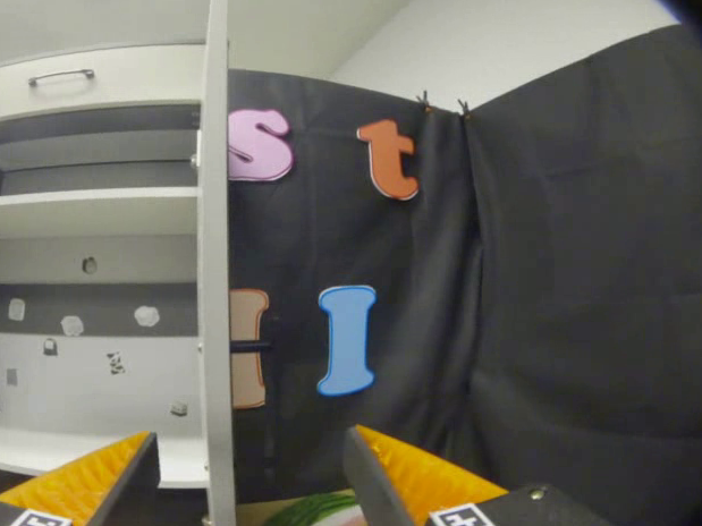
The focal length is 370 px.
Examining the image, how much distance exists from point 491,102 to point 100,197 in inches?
46.55

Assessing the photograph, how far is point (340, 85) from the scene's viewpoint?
39.93 inches

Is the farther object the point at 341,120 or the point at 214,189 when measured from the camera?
the point at 341,120

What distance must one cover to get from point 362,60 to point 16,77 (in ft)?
7.07

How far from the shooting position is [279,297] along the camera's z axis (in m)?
0.78

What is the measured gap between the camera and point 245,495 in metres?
0.66

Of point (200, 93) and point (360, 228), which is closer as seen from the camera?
point (200, 93)

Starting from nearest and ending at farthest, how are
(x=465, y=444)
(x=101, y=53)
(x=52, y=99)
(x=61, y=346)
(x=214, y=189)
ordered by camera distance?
(x=214, y=189), (x=52, y=99), (x=101, y=53), (x=61, y=346), (x=465, y=444)

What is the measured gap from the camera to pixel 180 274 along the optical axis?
0.66 m

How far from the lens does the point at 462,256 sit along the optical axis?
1005 mm

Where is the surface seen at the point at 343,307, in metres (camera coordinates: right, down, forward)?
(-0.017, 0.119, 0.843)

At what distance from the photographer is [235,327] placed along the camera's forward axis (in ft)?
2.36

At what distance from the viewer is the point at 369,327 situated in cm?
86.6

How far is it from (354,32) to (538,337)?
2229 millimetres

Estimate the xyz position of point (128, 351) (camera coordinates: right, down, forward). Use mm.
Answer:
(-431, 202, 592)

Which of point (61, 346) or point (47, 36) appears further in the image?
point (47, 36)

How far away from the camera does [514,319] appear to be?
0.92 metres

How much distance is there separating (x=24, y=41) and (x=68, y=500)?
198.0 centimetres

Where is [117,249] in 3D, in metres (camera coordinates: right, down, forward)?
(-0.462, -0.036, 0.610)

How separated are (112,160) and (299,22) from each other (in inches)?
75.38

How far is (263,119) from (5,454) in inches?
38.98

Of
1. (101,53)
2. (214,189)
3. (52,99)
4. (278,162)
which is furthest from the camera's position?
(278,162)

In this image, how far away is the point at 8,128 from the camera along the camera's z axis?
0.33 m
